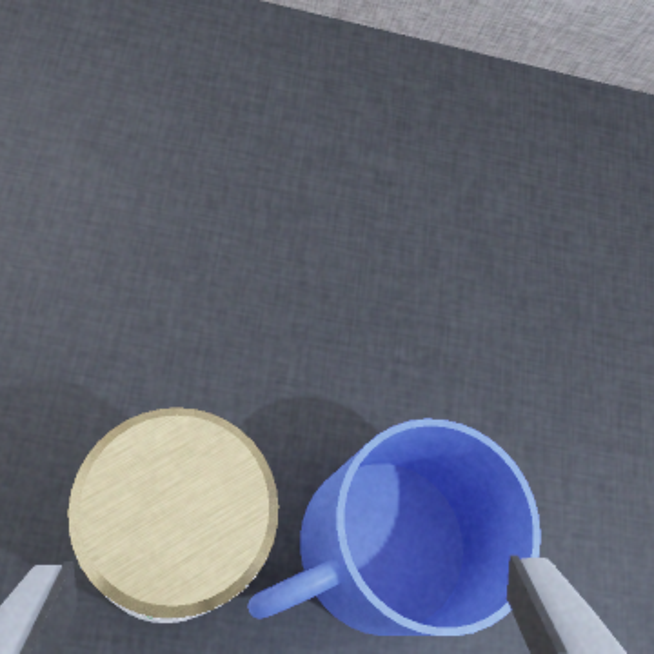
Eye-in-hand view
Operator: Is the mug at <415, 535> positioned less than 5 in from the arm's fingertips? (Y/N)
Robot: N
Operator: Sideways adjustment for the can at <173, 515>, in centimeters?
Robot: 4.1 to the left
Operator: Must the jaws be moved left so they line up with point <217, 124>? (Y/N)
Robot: Y
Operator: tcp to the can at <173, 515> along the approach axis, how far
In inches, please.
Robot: 5.0
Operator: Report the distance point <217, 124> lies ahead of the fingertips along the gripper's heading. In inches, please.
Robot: 14.3
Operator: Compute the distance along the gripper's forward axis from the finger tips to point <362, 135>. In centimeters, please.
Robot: 37.5
